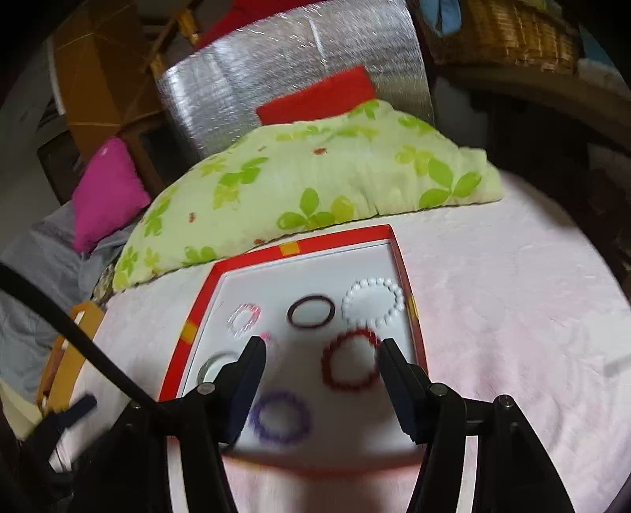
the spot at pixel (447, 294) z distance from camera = 9.4 inches
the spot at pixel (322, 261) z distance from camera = 12.6 inches
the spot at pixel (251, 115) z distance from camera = 29.6 inches
